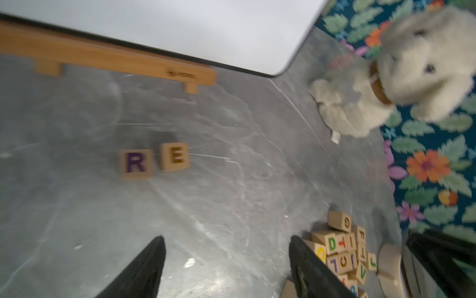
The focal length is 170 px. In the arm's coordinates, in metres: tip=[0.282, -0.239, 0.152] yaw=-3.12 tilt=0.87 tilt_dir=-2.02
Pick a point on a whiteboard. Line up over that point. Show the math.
Whiteboard: pixel (245, 34)
Where the gripper would land: (177, 220)
Offset right in the picture ≈ 0.044 m
Offset up in the picture ≈ 0.209 m
Picture right, in the arm's axes = (cos(yaw), sin(yaw)) = (cos(-3.12), sin(-3.12)) = (-1.000, -0.022)
Picture up, in the arm's axes = (-sin(yaw), cos(yaw)) = (0.022, -1.000)
Move = offset right × picture right + offset up × picture up = 0.044 × (-1.000, -0.022) + 0.209 × (0.022, -1.000) = (-0.039, -0.210) m
Goal = tip + move = (0.282, -0.239) + (-0.039, -0.210) = (0.243, -0.449) m
Distance to move = √((-0.039)² + (-0.210)²) = 0.214 m
Lined up before moving (within 0.02 m)? 0.214 ≥ 0.02, so no
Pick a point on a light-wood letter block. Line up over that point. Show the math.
Light-wood letter block: pixel (176, 159)
Where the gripper would land: (177, 220)
Offset right in the picture ≈ -0.015 m
Offset up in the picture ≈ 0.067 m
Picture right, in the arm's axes = (cos(yaw), sin(yaw)) = (cos(-3.12), sin(-3.12)) = (-1.000, -0.022)
Picture up, in the arm's axes = (-sin(yaw), cos(yaw)) = (0.022, -1.000)
Move = offset right × picture right + offset up × picture up = -0.015 × (-1.000, -0.022) + 0.067 × (0.022, -1.000) = (0.016, -0.067) m
Goal = tip + move = (0.282, -0.239) + (0.016, -0.067) = (0.298, -0.306) m
Distance to move = √(0.016² + (-0.067)²) = 0.069 m
Lined up before moving (within 0.02 m)? 0.069 ≥ 0.02, so no
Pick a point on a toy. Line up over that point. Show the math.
Toy: pixel (422, 70)
Where the gripper would land: (177, 220)
Offset right in the picture ≈ 0.298 m
Offset up in the picture ≈ 0.197 m
Picture right, in the arm's axes = (cos(yaw), sin(yaw)) = (cos(-3.12), sin(-3.12)) = (-1.000, -0.022)
Picture up, in the arm's axes = (-sin(yaw), cos(yaw)) = (0.022, -1.000)
Move = offset right × picture right + offset up × picture up = 0.298 × (-1.000, -0.022) + 0.197 × (0.022, -1.000) = (-0.294, -0.204) m
Goal = tip + move = (0.282, -0.239) + (-0.294, -0.204) = (-0.012, -0.443) m
Distance to move = √((-0.294)² + (-0.204)²) = 0.358 m
Lined up before moving (within 0.02 m)? 0.358 ≥ 0.02, so no
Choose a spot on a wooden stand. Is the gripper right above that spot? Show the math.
Wooden stand: pixel (53, 49)
Where the gripper would land: (177, 220)
Offset right in the picture ≈ -0.129 m
Offset up in the picture ≈ 0.141 m
Picture right, in the arm's axes = (cos(yaw), sin(yaw)) = (cos(-3.12), sin(-3.12)) = (-1.000, -0.022)
Picture up, in the arm's axes = (-sin(yaw), cos(yaw)) = (0.022, -1.000)
Move = offset right × picture right + offset up × picture up = -0.129 × (-1.000, -0.022) + 0.141 × (0.022, -1.000) = (0.132, -0.138) m
Goal = tip + move = (0.282, -0.239) + (0.132, -0.138) = (0.414, -0.377) m
Distance to move = √(0.132² + (-0.138)²) = 0.191 m
Lined up (within 0.02 m)? 0.191 ≥ 0.02, so no
